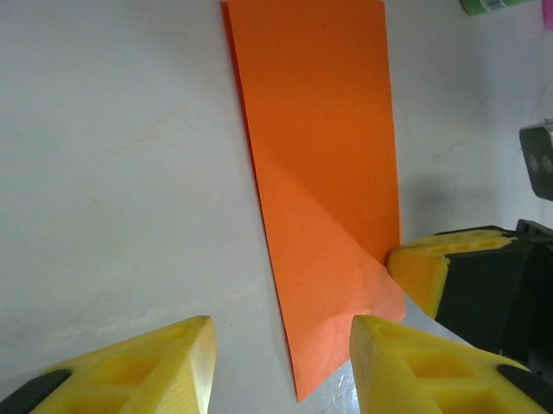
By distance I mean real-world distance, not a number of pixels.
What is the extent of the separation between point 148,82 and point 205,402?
100mm

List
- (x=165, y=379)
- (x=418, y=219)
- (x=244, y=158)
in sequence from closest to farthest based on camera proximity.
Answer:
(x=165, y=379)
(x=244, y=158)
(x=418, y=219)

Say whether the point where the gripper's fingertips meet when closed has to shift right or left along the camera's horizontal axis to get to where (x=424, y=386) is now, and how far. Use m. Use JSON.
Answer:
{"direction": "right", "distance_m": 0.024}

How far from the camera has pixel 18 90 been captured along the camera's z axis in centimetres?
9.5

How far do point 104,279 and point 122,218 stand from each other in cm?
2.2

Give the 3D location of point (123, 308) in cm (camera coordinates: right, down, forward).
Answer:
(-5.5, 3.6, 12.1)

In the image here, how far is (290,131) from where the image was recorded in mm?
155

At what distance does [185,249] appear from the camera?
0.132 metres

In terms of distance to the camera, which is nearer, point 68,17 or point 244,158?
point 68,17

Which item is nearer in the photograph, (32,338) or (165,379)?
(165,379)

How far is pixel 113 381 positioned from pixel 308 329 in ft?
0.423

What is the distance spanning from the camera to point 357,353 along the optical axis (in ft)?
0.286

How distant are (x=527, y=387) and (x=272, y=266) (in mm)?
113

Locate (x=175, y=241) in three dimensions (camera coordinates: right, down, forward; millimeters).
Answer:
(-39, 14, 129)

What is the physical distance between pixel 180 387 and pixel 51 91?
0.297 feet

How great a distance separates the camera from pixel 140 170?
0.386 feet

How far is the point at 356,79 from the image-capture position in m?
0.176

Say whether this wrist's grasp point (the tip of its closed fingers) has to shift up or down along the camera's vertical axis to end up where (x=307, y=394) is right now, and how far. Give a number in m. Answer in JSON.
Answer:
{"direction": "down", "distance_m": 0.071}

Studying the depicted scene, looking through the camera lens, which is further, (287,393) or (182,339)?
(287,393)

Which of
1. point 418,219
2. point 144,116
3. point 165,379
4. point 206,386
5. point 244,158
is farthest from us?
point 418,219

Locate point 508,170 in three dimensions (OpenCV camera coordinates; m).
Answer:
(0.222, -0.035, 0.323)

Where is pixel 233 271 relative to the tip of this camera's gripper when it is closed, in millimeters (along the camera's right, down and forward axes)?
(-20, -7, 54)

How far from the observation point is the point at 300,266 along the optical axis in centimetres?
17.1

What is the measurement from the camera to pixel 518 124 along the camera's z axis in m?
0.321

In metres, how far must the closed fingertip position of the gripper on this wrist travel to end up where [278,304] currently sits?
0.074

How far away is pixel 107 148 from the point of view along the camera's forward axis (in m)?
0.110

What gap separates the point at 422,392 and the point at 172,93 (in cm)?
11.4
